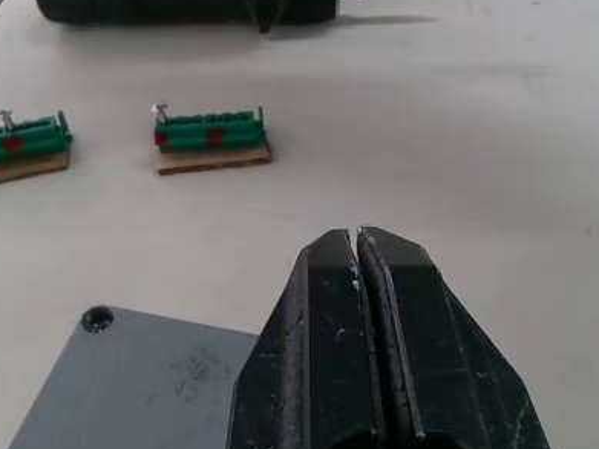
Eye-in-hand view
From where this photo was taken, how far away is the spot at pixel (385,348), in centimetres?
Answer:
I'd estimate 6.8 cm.
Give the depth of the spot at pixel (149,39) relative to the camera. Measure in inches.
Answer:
It's roughly 13.2 in from the lens.
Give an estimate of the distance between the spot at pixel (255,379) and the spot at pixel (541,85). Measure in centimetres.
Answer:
29.0 cm or so.
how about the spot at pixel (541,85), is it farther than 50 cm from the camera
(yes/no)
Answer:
No.
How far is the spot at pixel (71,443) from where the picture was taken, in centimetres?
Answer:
The depth is 12.8 cm.
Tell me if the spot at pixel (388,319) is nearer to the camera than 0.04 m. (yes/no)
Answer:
No.
